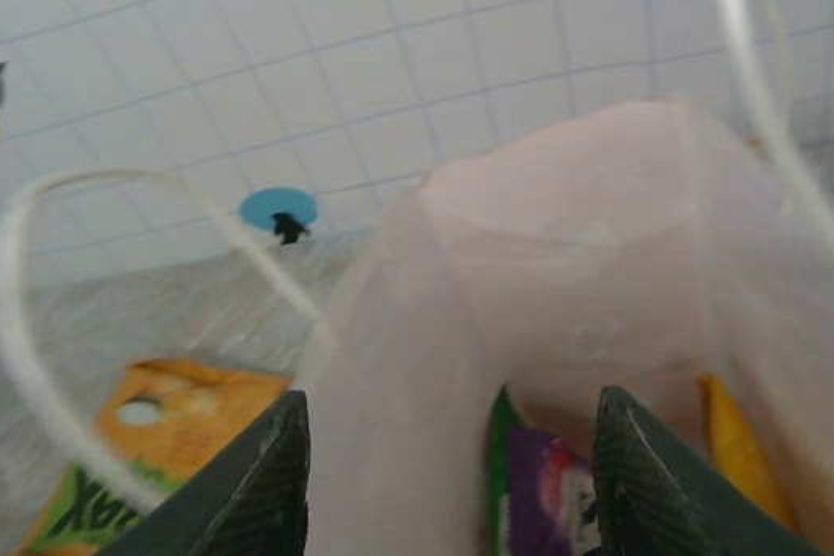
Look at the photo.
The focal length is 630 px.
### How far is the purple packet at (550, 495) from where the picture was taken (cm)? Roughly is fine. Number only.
30

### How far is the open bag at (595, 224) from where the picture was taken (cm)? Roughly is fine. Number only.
26

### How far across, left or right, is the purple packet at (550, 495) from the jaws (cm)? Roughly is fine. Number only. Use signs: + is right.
5

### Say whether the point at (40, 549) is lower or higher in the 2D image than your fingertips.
lower

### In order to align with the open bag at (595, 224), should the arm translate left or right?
right

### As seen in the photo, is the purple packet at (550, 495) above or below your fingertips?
below

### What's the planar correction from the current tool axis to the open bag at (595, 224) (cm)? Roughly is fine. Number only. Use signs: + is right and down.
[6, 5]

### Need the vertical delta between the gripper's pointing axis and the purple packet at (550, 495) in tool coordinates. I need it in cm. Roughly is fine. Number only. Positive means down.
19

